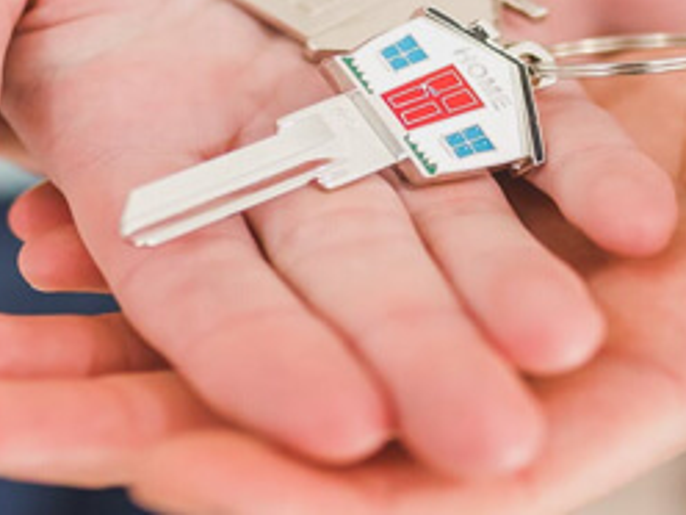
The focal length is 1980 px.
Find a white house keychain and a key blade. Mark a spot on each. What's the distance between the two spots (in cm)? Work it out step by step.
White house keychain: at (410, 120), depth ≈ 23.7 cm
Key blade: at (258, 173), depth ≈ 22.5 cm
Offset across the image ≈ 1.8 cm
Depth offset = 23.7 - 22.5 = 1.2 cm
Distance = √(offset across the image² + depth offset²) = √(1.8² + 1.2²) = 2.2 cm
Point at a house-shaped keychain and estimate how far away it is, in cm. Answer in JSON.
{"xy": [446, 98], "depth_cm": 23.9}
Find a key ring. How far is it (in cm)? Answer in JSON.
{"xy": [643, 67], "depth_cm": 24.9}
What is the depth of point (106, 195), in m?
0.231
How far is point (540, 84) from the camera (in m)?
0.248
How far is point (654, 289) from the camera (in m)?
0.221
